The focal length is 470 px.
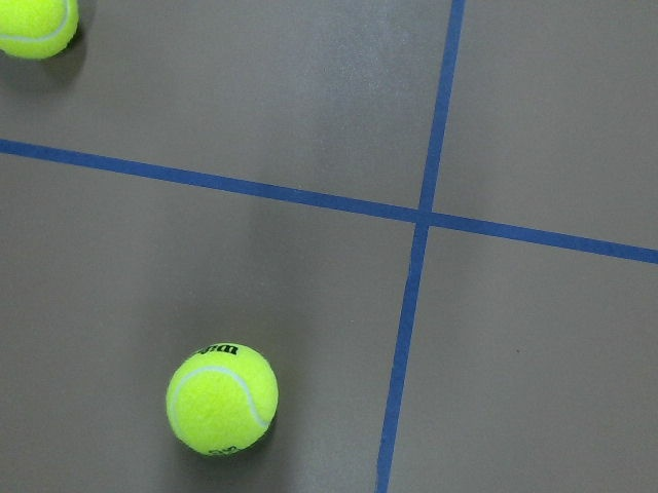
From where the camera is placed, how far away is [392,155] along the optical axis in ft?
1.162

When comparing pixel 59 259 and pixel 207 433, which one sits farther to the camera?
pixel 59 259

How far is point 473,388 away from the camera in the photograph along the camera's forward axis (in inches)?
13.41

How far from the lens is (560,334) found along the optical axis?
1.128 ft

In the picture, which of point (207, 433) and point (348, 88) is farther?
point (348, 88)

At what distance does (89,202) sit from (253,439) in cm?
20.9

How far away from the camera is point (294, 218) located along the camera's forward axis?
0.350 meters

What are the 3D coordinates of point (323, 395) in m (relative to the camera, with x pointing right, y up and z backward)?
(-0.004, -0.109, -0.340)

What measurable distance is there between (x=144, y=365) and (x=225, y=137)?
177 mm

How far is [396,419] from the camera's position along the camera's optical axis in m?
0.339

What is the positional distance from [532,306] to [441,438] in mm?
115

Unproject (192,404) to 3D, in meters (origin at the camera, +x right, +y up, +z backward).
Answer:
(-0.081, -0.094, -0.280)

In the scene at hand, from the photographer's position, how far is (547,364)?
1.123 feet

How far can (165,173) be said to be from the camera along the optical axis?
35.2 centimetres

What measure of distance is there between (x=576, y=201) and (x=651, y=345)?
117 millimetres

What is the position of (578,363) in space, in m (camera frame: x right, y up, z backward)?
(0.180, -0.086, -0.342)

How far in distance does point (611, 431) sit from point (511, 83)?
26.5 centimetres

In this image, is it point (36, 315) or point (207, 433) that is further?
point (36, 315)

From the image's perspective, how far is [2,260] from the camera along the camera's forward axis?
348mm

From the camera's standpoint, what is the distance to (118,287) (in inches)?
13.65

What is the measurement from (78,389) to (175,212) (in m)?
0.145
